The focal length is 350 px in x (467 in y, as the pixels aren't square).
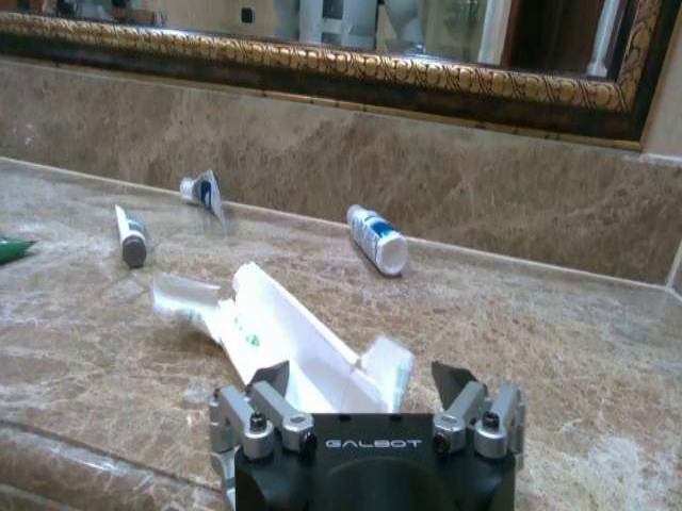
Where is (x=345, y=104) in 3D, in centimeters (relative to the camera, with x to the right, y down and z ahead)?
(0.4, -16.1, 47.0)

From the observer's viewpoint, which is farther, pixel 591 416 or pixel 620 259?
pixel 620 259

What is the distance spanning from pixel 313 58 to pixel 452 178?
219 millimetres

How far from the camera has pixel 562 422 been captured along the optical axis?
23.5cm

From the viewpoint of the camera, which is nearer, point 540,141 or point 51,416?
point 51,416

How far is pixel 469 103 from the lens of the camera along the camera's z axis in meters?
0.433

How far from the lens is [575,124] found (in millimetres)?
419

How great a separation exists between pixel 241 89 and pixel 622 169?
50.5cm

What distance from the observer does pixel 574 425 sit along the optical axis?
233mm

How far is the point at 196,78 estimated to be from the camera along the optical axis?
0.508 m

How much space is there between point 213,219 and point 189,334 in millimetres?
237

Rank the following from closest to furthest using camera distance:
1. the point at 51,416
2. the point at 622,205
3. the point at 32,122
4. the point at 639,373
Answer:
the point at 51,416 < the point at 639,373 < the point at 622,205 < the point at 32,122

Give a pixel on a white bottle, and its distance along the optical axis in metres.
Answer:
(377,240), 0.381 metres

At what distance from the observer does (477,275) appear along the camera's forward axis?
1.380 feet

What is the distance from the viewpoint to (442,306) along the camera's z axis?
0.351m

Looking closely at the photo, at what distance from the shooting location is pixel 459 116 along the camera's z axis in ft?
1.453

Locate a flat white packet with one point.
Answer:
(288,329)

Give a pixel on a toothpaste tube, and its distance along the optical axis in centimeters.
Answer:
(130,235), 34.5 centimeters

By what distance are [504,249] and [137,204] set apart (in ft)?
1.704

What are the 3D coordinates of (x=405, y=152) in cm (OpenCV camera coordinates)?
(8.5, -11.2, 46.7)
